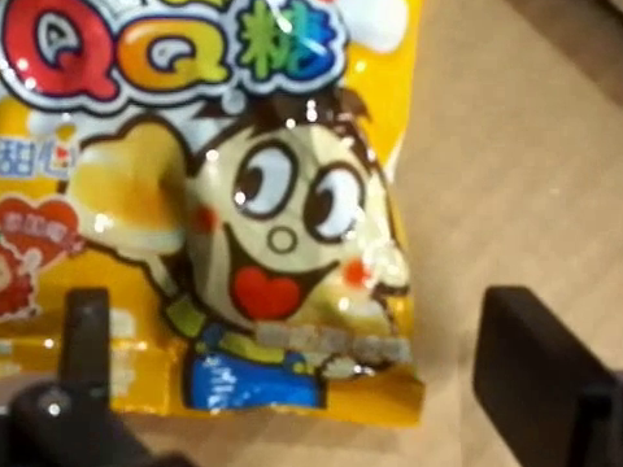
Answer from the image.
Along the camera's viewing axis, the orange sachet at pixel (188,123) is 16.0 centimetres out.
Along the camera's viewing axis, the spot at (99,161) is 15.6 centimetres out.
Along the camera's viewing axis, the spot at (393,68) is 16.5 centimetres out.
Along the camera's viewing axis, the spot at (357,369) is 16.2 centimetres out.
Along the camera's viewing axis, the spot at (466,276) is 18.3 centimetres out.
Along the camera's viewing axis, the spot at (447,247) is 18.3 centimetres out.
